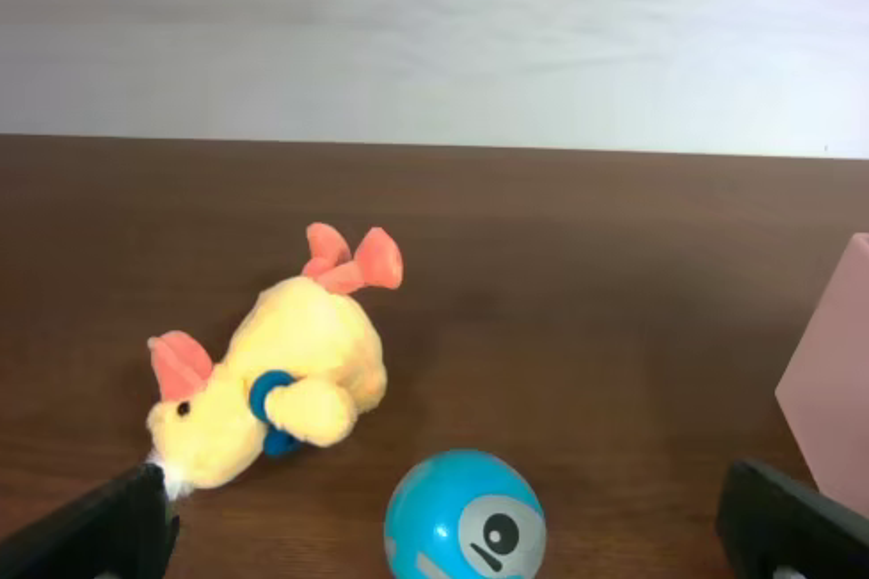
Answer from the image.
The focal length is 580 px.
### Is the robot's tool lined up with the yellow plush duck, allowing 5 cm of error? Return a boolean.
False

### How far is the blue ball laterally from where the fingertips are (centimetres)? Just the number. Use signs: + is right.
0.4

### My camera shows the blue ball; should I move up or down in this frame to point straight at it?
down

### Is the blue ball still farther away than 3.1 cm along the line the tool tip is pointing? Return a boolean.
True

